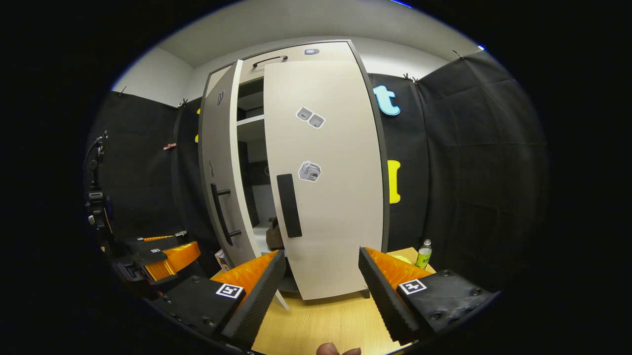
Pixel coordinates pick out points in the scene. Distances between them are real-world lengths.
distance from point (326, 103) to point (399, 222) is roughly 104.5 centimeters
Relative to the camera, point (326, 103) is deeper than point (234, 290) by 27.2 centimeters.
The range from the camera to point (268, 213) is 72.2 centimeters.
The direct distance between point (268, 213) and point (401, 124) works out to 105.6 centimeters.
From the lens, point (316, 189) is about 35.0 centimeters away.
